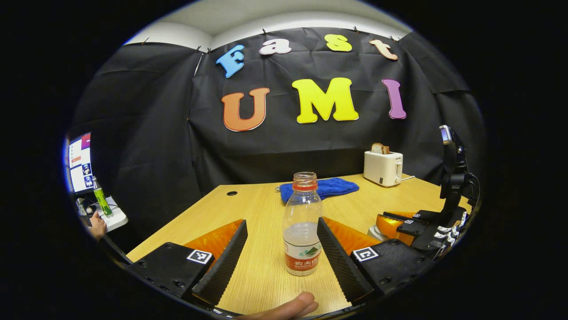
Along the camera's viewing axis, the point at (369,219) is 302 millimeters out.
The distance from the camera to the point at (338,113) is 647 millimeters.
The image puts the point at (399,137) at a depth of 619 millimeters.
The distance between the camera and the point at (318,100) comes out to 649 millimeters.
From where the picture was taken, the point at (373,211) is about 334 millimeters away.
Of the point at (292,201) and the point at (191,196), nearest the camera position is the point at (292,201).
